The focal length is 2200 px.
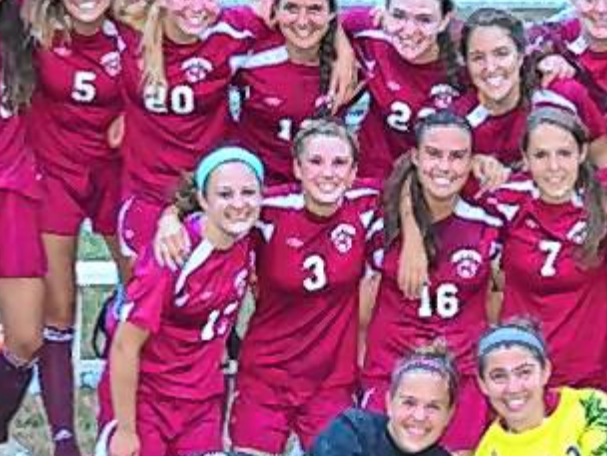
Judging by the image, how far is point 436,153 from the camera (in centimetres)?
598

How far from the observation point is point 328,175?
6.00 meters

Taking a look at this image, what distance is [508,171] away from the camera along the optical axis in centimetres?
620

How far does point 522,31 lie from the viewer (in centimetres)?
623

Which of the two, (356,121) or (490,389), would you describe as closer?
(490,389)

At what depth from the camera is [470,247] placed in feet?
20.1

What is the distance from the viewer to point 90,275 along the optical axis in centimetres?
812

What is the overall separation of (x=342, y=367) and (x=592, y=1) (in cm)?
126

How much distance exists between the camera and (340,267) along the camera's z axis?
6138 millimetres

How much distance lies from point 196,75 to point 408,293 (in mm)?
931

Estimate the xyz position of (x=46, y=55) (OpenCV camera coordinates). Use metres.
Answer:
(-0.76, -0.51, 6.55)

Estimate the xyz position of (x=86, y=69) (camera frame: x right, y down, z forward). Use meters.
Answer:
(-0.64, -0.47, 6.57)

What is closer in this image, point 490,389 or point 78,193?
point 490,389

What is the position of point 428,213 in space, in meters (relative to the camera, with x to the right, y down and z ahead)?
(0.35, -0.04, 6.12)

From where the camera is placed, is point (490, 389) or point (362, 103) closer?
point (490, 389)

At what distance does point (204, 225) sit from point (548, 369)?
1.06m

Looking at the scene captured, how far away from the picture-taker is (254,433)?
6.24 m

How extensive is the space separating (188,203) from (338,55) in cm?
67

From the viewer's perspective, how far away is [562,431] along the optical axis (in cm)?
549

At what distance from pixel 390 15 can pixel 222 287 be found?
0.95 m

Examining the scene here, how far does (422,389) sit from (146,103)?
4.77 feet
